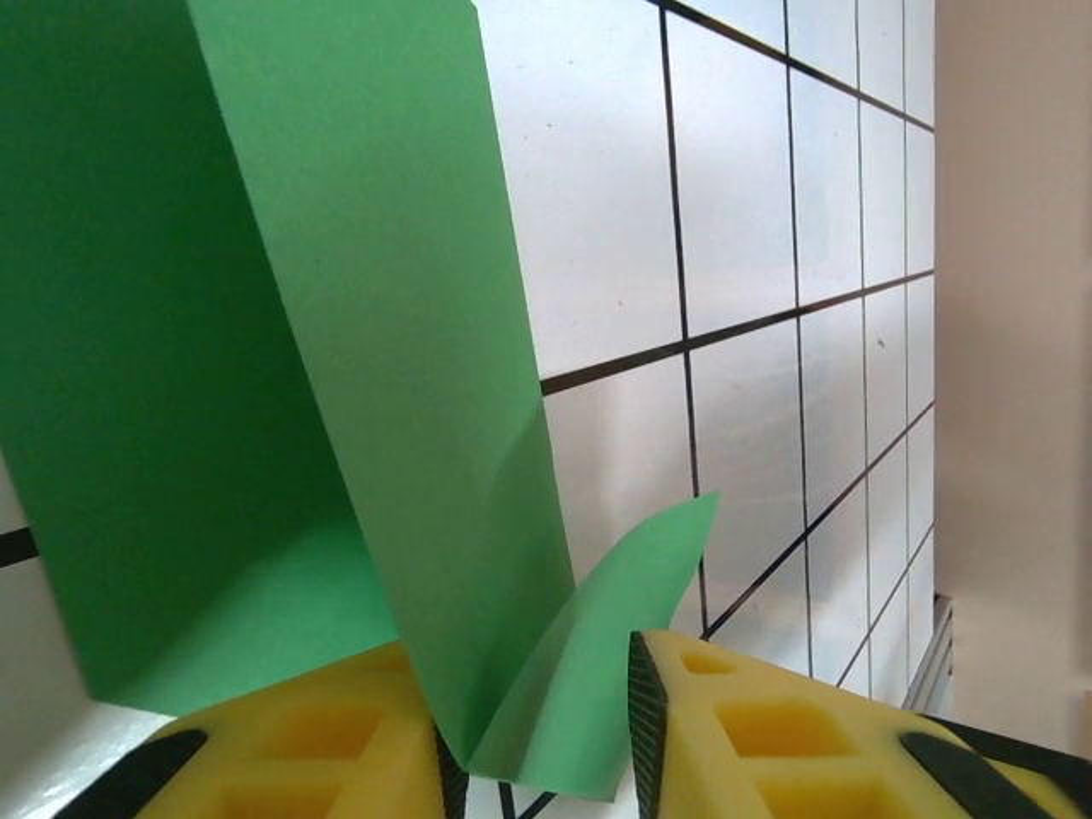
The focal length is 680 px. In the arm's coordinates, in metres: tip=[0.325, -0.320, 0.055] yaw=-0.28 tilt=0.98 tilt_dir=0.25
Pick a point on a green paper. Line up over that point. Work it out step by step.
Green paper: at (168, 451)
Spot straight below the gripper: (376, 605)
Offset right in the image ≈ -0.032 m
Offset up in the image ≈ 0.029 m
Image right, in the arm's axes = (cos(yaw), sin(yaw)) = (cos(-0.28), sin(-0.28)) = (0.961, -0.276)
Image up, in the arm's axes = (-sin(yaw), cos(yaw)) = (0.276, 0.961)
Move = offset right * image right + offset up * image up = -0.032 * (0.961, -0.276) + 0.029 * (0.276, 0.961) = (-0.023, 0.037) m
New position = tip + move = (0.325, -0.320) + (-0.023, 0.037) = (0.302, -0.283) m
Length of the move = sqrt((-0.023)^2 + 0.037^2) = 0.044 m
Lined up already (within 0.02 m)? 0.044 >= 0.02, so no
